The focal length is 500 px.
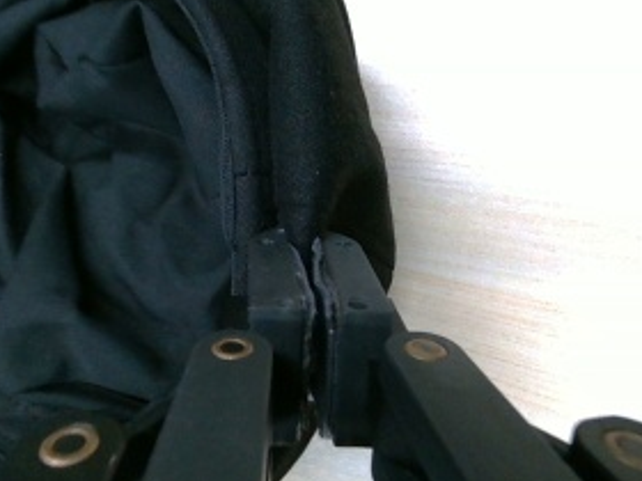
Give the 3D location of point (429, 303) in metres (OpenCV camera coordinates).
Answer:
(0.037, 0.022, 0.179)

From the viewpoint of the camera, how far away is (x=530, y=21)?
0.175 metres

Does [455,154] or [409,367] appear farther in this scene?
[455,154]

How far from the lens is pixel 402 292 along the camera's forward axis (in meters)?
0.182

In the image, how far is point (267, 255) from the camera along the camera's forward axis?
4.01 inches

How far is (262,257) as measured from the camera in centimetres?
10.0

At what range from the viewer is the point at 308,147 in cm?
11.3

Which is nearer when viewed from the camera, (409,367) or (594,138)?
(409,367)

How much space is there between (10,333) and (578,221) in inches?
8.27

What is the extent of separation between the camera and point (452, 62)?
18.1 cm

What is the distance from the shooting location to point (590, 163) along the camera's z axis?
0.553 feet

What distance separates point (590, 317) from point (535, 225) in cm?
3.2

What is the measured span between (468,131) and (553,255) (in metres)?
0.049

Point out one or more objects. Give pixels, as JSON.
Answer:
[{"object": "cap", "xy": [115, 193]}]

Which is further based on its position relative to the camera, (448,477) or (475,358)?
(475,358)

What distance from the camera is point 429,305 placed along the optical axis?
179mm

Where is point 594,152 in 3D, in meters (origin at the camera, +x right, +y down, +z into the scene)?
(0.085, -0.028, 0.169)

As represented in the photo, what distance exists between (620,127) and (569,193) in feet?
0.081
